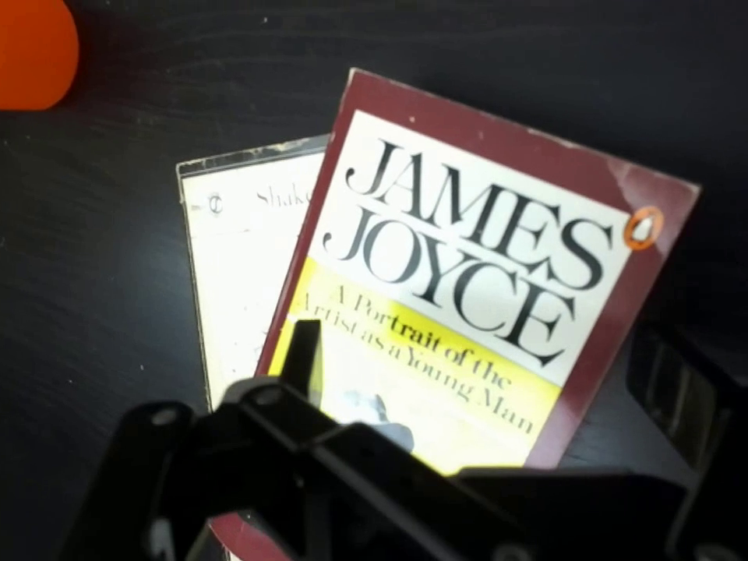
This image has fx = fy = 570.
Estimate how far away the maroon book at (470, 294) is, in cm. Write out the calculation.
Actual size: about 10.2 cm
Edges: (299, 235), (619, 346)
Size in the image = sqrt((619 - 299)^2 + (346 - 235)^2) = 339 px
Depth = focal length * actual size / size in the image = 570 * 10.2 / 339 = 17.2 cm
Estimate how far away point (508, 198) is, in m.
0.155
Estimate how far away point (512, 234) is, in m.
0.156
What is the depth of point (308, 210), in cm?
18.8
